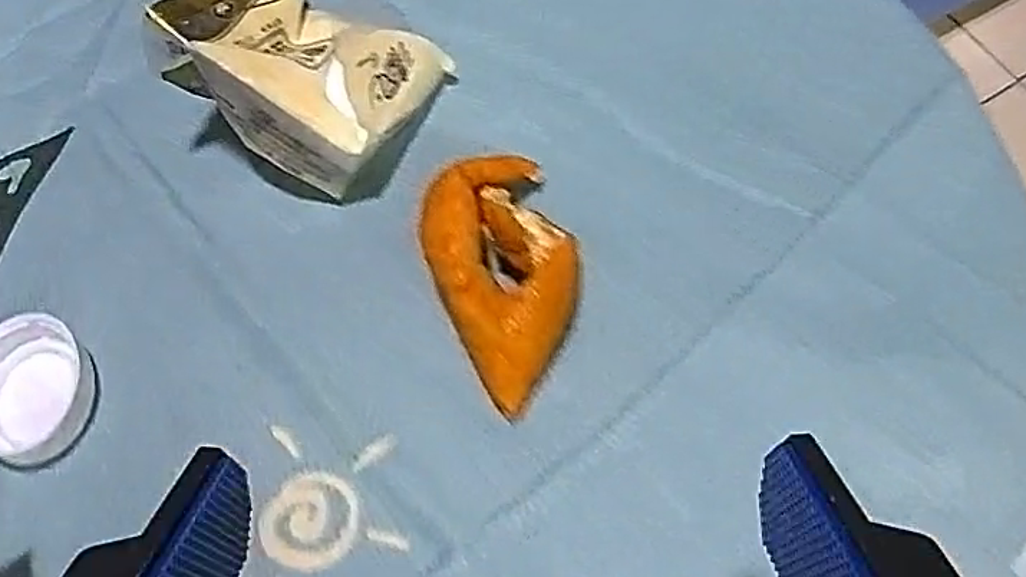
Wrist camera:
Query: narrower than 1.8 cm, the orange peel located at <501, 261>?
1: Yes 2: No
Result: 2
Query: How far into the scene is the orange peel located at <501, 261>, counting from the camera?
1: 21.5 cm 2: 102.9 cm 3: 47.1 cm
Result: 1
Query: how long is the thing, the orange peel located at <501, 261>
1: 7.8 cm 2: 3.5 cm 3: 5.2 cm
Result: 3
